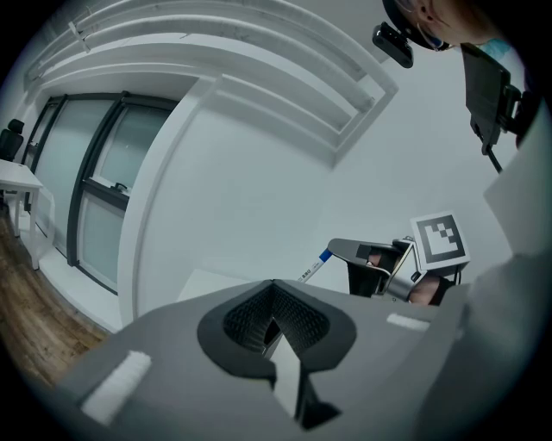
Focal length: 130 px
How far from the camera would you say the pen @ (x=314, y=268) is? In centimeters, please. 21 centimetres
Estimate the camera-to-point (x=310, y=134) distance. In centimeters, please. 76 centimetres
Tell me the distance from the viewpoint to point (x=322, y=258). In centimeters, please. 21 centimetres
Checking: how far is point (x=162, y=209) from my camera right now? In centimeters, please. 50 centimetres
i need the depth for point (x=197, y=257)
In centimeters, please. 56 centimetres
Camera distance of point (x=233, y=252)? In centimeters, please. 61 centimetres
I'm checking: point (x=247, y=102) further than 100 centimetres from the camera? No
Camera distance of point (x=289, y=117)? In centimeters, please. 71 centimetres
